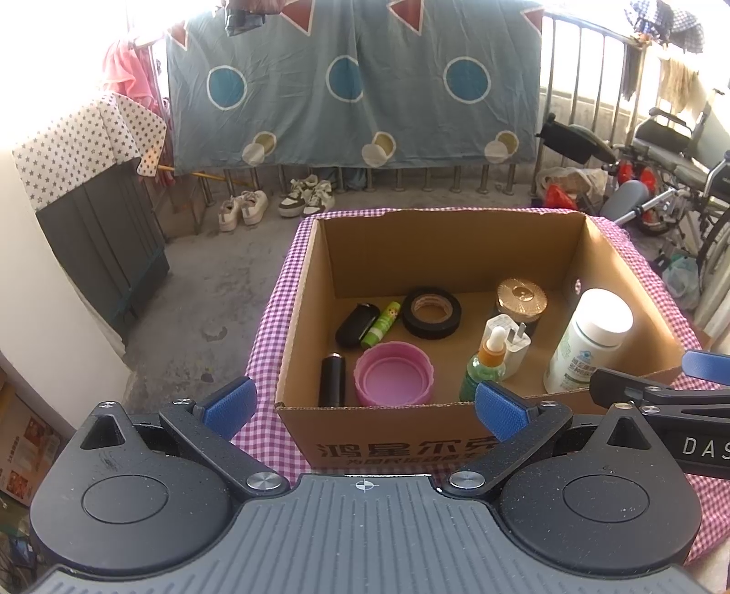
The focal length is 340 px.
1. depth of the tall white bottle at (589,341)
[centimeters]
roughly 22.7 cm
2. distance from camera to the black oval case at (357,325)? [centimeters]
roughly 36.1 cm
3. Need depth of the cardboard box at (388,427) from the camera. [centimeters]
roughly 20.1 cm
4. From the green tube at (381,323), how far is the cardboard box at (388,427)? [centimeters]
roughly 16.6 cm
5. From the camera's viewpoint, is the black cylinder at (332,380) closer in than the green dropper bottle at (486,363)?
nope
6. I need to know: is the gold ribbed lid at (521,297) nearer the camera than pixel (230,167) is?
yep
